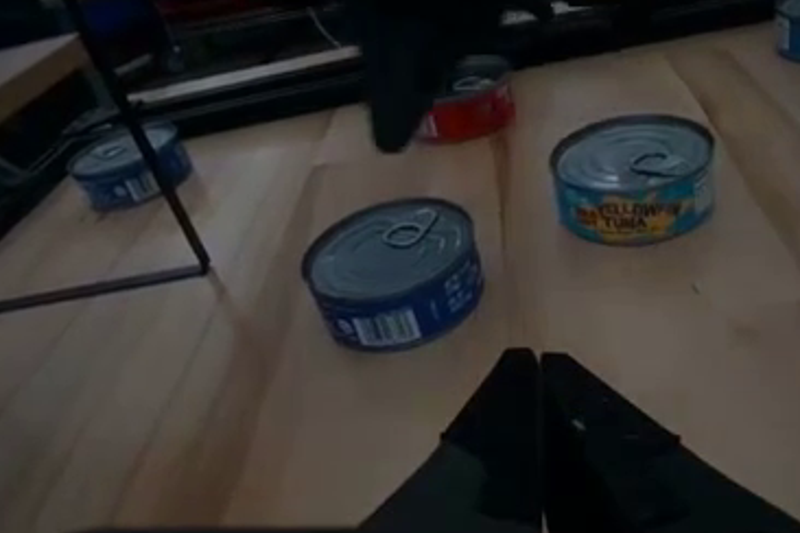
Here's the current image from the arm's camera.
Input: Tell me if the blue-labelled tin located at column 390, row 267 would slide into a 5 inches opening without touching the sides. Format: JSON
Output: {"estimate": true}
Input: How do the red can and the blue-labelled tin located at column 390, row 267 compare, which is closer to the camera? Format: JSON
Output: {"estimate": "blue-labelled tin"}
